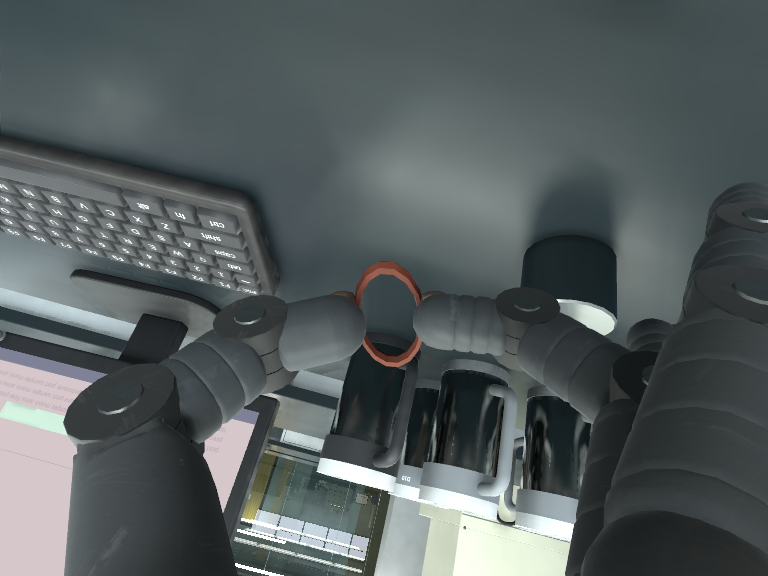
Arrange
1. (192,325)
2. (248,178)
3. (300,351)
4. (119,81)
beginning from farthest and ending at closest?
(192,325)
(248,178)
(119,81)
(300,351)

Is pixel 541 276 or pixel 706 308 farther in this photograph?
pixel 541 276

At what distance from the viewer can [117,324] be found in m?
1.058

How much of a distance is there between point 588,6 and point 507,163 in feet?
0.251

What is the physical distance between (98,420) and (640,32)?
0.639ft

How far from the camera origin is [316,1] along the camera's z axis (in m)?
0.163

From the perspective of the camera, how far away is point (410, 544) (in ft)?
21.242

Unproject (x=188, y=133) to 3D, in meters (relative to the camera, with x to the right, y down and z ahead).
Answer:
(-0.115, -0.091, 0.249)

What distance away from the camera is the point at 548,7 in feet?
0.480

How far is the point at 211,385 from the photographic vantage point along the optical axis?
0.313 ft

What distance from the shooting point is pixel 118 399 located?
0.087 metres

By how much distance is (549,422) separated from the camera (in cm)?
47.0

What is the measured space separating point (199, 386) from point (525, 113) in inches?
6.63

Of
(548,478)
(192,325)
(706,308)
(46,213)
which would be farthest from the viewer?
(192,325)

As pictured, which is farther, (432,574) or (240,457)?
(432,574)

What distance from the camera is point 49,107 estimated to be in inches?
10.15

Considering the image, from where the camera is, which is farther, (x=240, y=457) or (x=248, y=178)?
(x=240, y=457)

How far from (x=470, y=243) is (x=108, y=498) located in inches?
9.57

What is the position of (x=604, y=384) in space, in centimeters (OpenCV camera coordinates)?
(4.5, 2.0, 8.7)

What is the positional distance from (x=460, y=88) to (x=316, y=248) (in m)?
0.183

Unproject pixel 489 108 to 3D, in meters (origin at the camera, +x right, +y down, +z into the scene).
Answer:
(0.046, -0.079, 0.187)

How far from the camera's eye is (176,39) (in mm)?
193

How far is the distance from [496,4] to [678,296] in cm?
22.5
